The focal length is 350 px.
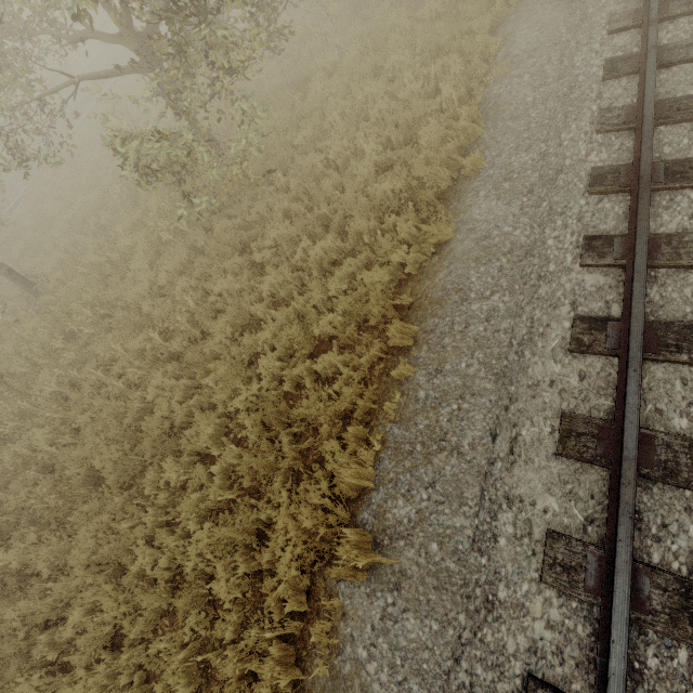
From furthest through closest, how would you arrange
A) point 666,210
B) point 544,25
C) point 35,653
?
point 544,25
point 35,653
point 666,210

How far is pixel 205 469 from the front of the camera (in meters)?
5.41

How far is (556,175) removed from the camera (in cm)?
450

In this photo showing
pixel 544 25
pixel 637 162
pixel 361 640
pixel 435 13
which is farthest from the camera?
pixel 435 13

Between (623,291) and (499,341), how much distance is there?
1.25 metres

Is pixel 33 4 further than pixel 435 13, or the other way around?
pixel 435 13

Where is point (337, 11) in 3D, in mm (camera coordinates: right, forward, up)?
(-271, 10188, 9853)

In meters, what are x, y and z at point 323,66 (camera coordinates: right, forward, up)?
(-0.63, 9.38, 7.57)

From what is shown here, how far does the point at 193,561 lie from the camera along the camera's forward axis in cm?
432

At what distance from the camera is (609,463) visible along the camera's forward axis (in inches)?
116

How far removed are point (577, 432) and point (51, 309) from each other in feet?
36.9

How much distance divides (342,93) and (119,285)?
23.1ft

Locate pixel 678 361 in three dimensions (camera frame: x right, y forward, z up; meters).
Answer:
(2.92, 3.05, -0.13)

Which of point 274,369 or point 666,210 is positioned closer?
point 666,210

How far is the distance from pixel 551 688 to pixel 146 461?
617 cm

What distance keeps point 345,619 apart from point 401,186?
5875 millimetres

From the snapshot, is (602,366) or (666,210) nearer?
(602,366)

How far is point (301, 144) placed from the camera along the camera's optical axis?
8.22m

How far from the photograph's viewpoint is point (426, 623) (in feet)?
10.3

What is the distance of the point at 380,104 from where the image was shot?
696 cm

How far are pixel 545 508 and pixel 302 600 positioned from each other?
291 centimetres

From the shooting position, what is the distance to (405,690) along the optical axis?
2.99 m

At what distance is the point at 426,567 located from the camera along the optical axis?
3.31m
